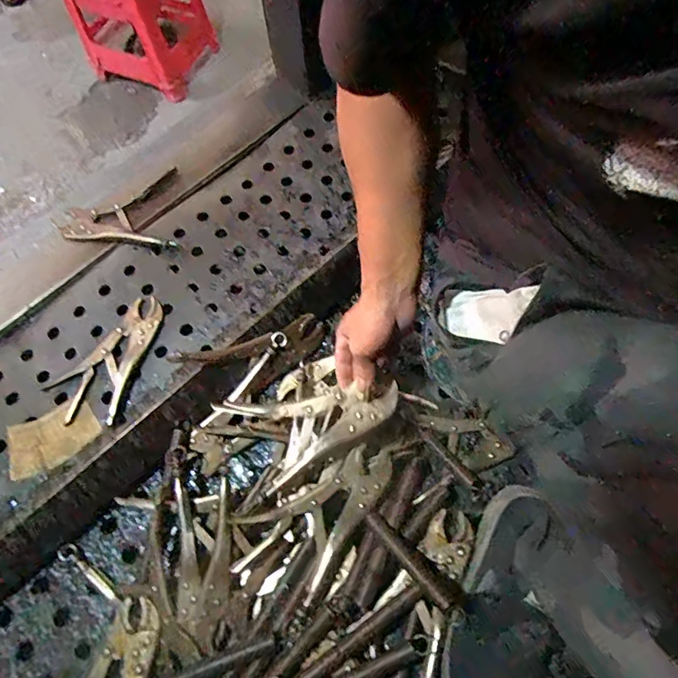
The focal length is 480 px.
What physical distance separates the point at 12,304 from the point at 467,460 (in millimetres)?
732

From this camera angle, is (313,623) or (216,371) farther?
(216,371)

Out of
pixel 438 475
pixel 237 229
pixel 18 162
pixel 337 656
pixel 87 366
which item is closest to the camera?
pixel 337 656

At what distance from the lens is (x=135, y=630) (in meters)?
0.57

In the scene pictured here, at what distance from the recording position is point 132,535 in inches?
25.27

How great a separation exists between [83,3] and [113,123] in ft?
0.96

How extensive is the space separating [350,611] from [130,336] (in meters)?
0.49

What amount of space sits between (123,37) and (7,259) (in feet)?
2.90

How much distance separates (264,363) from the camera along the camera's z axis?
686mm

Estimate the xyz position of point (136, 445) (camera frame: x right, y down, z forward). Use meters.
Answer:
(-0.269, 0.142, 0.642)

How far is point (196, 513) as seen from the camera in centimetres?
62.1

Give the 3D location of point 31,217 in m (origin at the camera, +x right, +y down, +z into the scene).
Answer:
(-0.794, -0.314, 1.244)

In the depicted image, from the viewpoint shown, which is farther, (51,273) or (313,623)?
(51,273)

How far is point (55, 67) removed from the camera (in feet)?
4.78

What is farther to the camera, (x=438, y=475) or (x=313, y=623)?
(x=438, y=475)

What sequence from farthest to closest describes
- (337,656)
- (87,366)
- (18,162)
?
(18,162)
(87,366)
(337,656)

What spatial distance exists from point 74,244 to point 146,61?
806mm

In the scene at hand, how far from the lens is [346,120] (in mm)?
440

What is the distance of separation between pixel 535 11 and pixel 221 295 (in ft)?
1.88

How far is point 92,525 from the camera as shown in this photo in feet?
2.10

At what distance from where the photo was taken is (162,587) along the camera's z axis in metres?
0.59

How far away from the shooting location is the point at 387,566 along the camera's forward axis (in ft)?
1.93

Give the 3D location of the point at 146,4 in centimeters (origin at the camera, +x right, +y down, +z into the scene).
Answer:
(-46.6, -80.7, 116.5)
